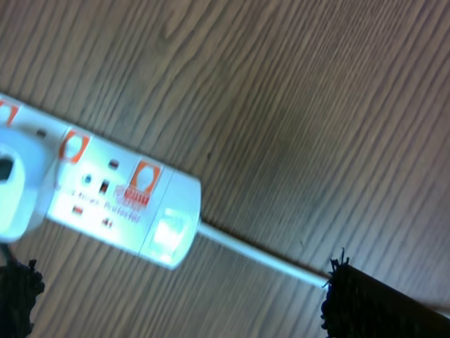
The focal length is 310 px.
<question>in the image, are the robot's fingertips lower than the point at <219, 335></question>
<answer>No</answer>
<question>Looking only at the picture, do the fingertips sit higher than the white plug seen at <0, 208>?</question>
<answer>No</answer>
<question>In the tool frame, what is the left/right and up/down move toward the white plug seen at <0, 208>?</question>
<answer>Left: 11.0 cm / down: 2.6 cm</answer>
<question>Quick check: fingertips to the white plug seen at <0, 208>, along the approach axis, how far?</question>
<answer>8.2 cm</answer>
